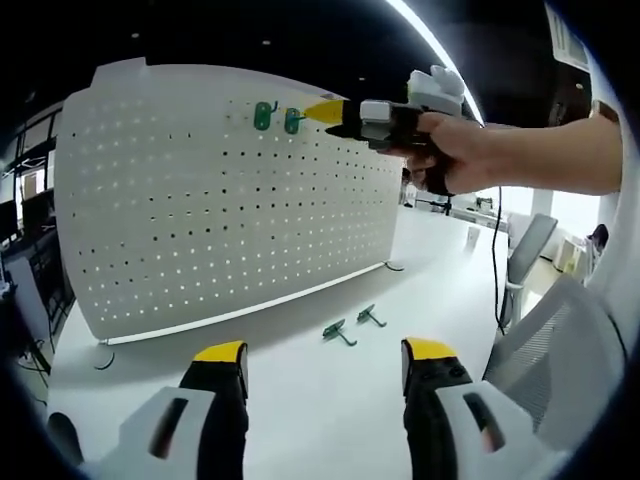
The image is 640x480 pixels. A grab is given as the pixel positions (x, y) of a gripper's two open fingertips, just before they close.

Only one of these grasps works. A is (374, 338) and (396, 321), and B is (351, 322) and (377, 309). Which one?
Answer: B

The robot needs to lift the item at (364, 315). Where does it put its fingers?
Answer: [[353, 322], [376, 309]]

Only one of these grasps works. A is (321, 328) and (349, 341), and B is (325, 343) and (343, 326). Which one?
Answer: A

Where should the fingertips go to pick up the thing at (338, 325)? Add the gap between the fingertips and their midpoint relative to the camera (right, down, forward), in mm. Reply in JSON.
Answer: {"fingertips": [[310, 339], [356, 324]], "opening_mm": 83, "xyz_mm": [18, 135, 308]}

